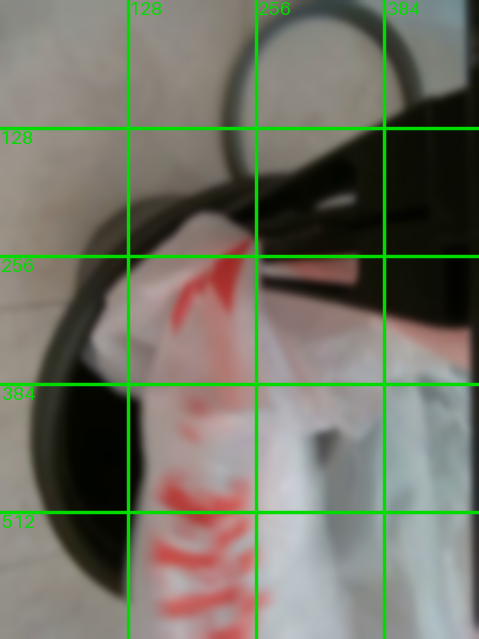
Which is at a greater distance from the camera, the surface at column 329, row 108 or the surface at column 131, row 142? The farther one is the surface at column 329, row 108.
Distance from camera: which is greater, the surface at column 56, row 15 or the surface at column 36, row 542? The surface at column 36, row 542 lies farther out.
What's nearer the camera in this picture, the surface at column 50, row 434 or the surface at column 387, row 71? It looks like the surface at column 50, row 434 is nearer.
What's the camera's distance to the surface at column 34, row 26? Maybe 31.2 centimeters.
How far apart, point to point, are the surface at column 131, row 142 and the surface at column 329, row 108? roughly 21.7 centimeters
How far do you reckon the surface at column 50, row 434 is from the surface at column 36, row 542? Looks like 35.1 centimeters.
